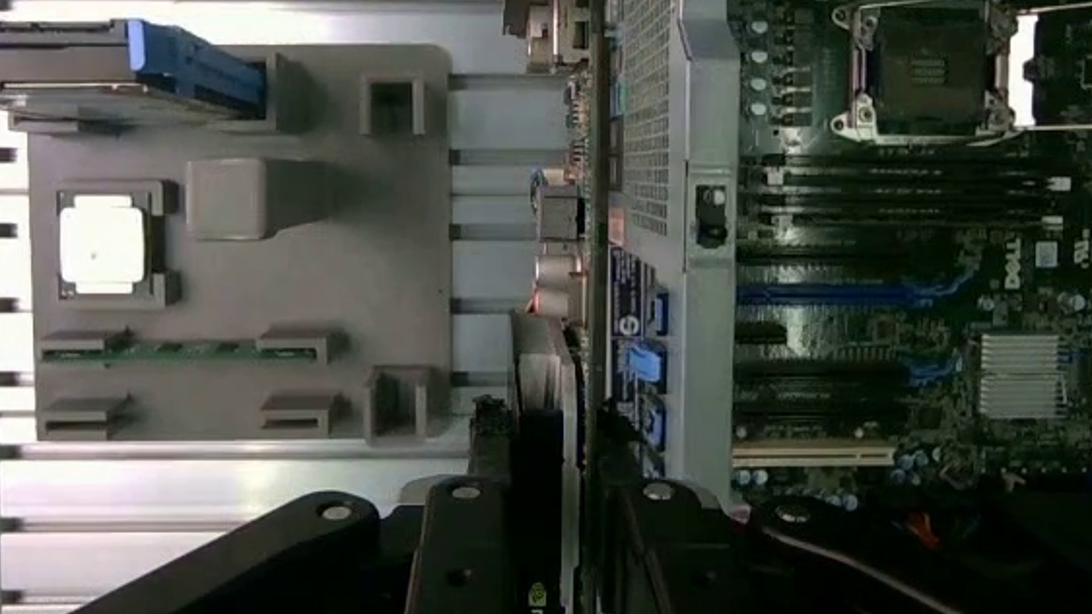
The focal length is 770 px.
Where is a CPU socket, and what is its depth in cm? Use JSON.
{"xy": [927, 57], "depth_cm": 39.1}
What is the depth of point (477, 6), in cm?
40.5
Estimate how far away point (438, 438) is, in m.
0.41
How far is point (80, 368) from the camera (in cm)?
39.3
